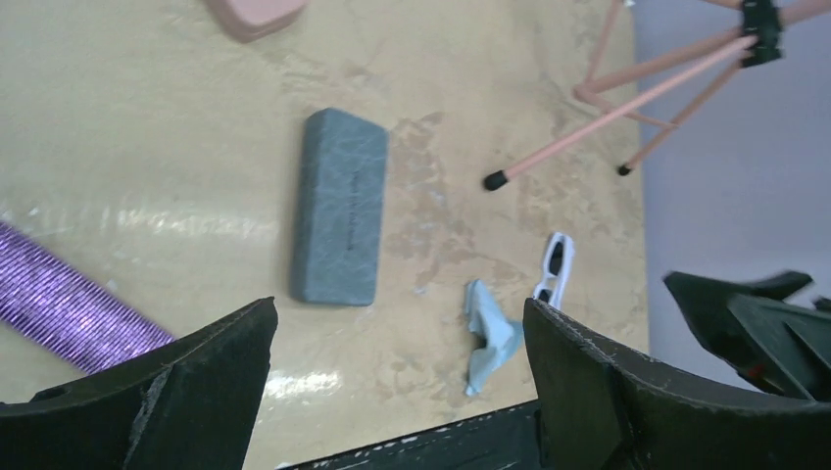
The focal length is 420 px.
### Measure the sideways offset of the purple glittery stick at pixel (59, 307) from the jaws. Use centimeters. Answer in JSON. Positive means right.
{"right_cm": -18.7}

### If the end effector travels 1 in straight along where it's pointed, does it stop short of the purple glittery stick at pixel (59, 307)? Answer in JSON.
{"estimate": true}

